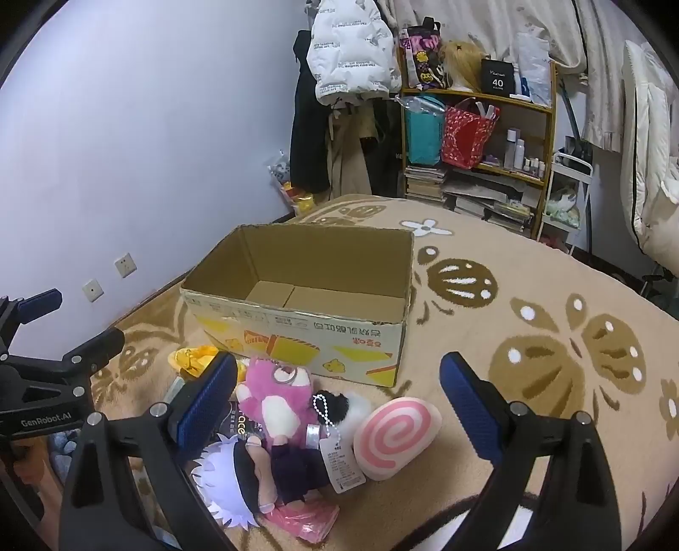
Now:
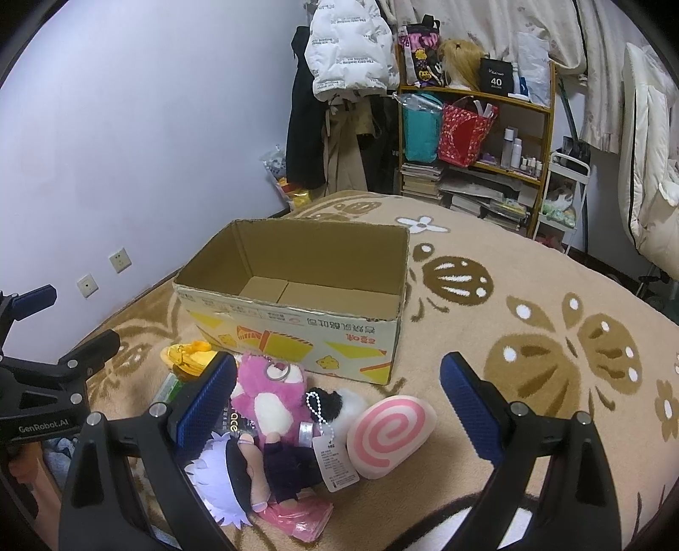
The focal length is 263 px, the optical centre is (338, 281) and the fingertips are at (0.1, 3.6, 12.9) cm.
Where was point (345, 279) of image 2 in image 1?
[350, 283]
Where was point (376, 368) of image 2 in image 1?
[382, 371]
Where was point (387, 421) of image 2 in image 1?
[393, 423]
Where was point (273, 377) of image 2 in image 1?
[281, 381]
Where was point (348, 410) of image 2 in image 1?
[354, 412]
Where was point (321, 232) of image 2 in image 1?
[326, 237]
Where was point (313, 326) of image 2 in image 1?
[320, 330]
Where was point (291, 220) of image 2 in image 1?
[297, 225]
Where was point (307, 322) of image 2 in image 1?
[313, 326]
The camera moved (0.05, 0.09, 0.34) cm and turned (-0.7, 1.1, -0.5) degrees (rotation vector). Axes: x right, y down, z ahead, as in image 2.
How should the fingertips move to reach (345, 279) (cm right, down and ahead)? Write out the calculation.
Same point in image 1: (350, 283)
Lens distortion: small
With the camera's turn undone = (350, 283) rotated by (0.7, -1.1, 0.5) degrees = (345, 280)
Disparity in y = 280 - 279 = 1 px, too small to triangulate
Depth by eye ≈ 36.6 cm
Right of the camera = (x - centre x) · depth / focal length = (345 - 338) · 36.6 / 263 = 1.0 cm
Down from the camera = (y - centre y) · depth / focal length = (279 - 281) · 36.6 / 263 = -0.3 cm
From the fingertips = (right, down, depth) - fingertips = (1.0, -0.3, 36.6) - (0.1, 3.6, 12.9) = (0.9, -3.9, 23.7) cm
Is that point where the fingertips would close? no
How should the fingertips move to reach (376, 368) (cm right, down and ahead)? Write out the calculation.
Same point in image 1: (382, 371)
Lens distortion: small
With the camera's turn undone = (382, 371) rotated by (0.7, -1.1, 0.5) degrees = (376, 368)
Disparity in x = 376 - 376 = 0 px, too small to triangulate
Depth by eye ≈ 24.1 cm
Right of the camera ≈ 3.6 cm
Down from the camera ≈ 8.4 cm
From the fingertips = (right, down, depth) - fingertips = (3.6, 8.4, 24.1) - (0.1, 3.6, 12.9) = (3.5, 4.8, 11.2) cm
Is that point where the fingertips would close? no
